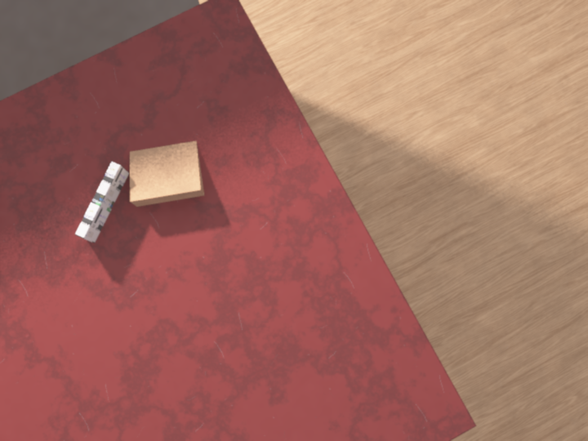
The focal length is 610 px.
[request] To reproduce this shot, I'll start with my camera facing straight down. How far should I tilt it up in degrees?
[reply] Around 10 degrees
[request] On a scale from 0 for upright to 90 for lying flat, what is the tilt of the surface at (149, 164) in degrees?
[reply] Around 66 degrees
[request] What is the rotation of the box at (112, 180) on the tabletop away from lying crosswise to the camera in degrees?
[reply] Around 66 degrees
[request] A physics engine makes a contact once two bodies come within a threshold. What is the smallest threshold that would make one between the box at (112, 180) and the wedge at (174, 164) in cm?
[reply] Around 0.4cm
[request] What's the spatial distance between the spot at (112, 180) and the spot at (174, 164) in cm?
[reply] Around 8.4cm
